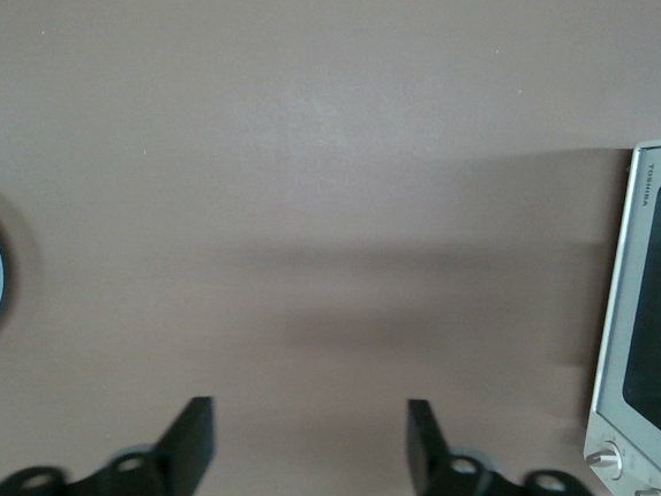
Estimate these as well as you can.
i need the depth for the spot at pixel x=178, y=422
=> 12 centimetres
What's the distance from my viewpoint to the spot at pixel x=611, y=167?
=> 48 centimetres
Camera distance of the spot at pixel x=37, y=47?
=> 50 centimetres
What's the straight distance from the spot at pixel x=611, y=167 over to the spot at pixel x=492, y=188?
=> 14 centimetres
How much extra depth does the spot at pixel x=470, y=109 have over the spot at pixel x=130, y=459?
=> 38 centimetres
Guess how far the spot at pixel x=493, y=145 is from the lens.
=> 49 centimetres
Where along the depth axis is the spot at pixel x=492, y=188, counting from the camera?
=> 49 centimetres
